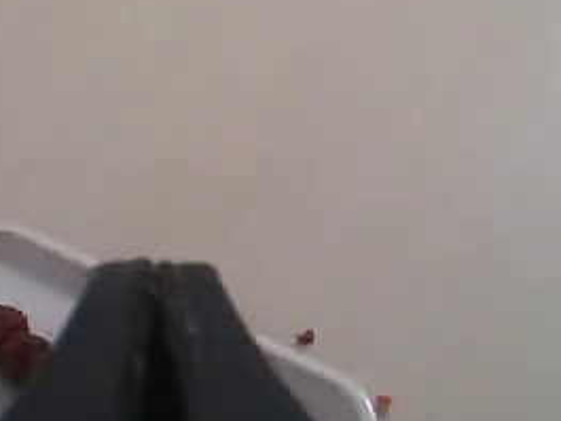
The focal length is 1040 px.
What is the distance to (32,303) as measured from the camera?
535 millimetres

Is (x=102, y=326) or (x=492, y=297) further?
(x=492, y=297)

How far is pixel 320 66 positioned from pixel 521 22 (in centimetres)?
11.7

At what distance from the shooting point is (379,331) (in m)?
0.48

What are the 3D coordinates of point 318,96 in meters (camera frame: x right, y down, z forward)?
(0.022, -0.066, 0.605)

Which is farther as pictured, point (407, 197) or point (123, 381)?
point (407, 197)

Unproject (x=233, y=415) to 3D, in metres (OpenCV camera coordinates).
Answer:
(-0.004, 0.016, 0.087)

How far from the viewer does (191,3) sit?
2.314ft

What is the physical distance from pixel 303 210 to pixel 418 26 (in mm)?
159

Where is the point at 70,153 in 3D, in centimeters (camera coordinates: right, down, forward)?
(-12.4, -3.3, 61.5)

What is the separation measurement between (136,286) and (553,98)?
486 mm

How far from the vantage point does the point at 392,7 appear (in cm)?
65.2

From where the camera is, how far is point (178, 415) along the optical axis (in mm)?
89

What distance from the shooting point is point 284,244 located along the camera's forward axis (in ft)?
1.73

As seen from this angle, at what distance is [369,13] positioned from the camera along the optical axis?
652mm

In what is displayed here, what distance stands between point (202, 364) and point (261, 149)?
49.1 cm

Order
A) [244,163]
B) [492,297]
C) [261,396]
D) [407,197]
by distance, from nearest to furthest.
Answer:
[261,396]
[492,297]
[407,197]
[244,163]

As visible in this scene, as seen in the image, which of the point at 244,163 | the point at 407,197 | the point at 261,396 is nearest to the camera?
the point at 261,396

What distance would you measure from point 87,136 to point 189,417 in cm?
55.1

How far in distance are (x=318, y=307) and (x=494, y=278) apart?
0.08 m

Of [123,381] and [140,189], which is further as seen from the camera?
[140,189]

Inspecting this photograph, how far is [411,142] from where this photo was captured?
1.845 ft

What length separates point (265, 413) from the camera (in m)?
0.09
